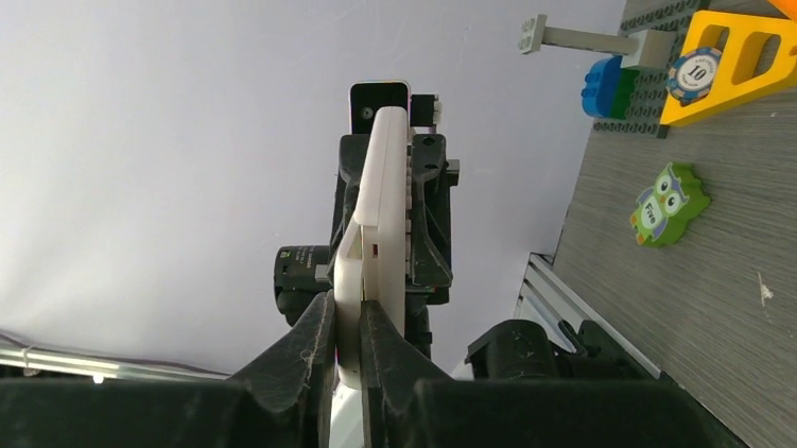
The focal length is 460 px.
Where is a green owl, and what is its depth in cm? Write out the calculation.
Location: (671, 202)
Opposite edges: (637, 241), (695, 178)
Apparent size = √((695 − 637)² + (241 − 178)²) = 86 px
Physical size ≈ 7.2 cm
Distance from the camera = focal length × physical size ÷ apparent size = 460 × 7.2 ÷ 86 = 38.5 cm
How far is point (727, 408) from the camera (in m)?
0.329
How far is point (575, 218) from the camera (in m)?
0.597
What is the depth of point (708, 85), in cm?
36.8
